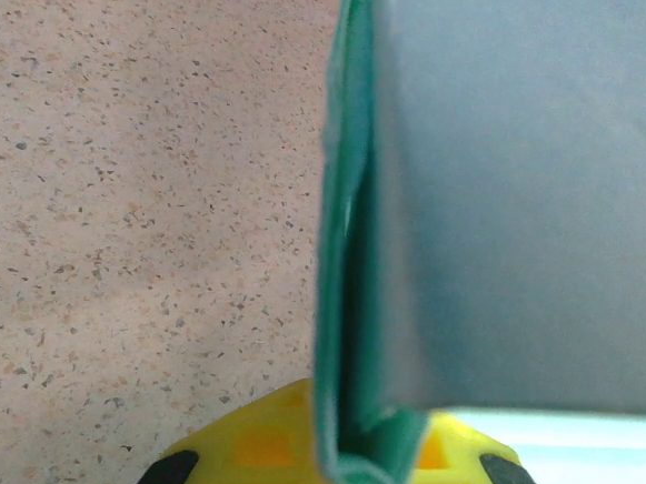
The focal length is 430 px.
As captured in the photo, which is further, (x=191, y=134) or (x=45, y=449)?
(x=191, y=134)

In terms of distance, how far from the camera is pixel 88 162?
179 millimetres

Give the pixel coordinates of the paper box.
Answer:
[359, 314]

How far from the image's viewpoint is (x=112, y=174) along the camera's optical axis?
0.602 ft

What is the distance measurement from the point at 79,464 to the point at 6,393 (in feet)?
0.10

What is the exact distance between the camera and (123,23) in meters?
0.22

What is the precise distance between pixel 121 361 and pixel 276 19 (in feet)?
0.86

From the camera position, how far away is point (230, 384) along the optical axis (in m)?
0.18

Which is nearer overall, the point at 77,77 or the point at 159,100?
the point at 77,77

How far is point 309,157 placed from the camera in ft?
0.89

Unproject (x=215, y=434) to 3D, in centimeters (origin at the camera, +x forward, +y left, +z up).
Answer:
(6.8, 1.7, -3.1)

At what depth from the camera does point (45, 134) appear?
0.567 ft

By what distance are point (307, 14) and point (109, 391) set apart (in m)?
0.31

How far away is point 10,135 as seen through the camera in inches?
6.48

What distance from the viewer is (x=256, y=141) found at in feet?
0.81

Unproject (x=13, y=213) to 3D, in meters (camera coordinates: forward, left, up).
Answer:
(0.154, 0.109, 0.010)

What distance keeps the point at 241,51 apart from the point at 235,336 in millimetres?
184

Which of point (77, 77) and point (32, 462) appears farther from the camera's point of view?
point (77, 77)
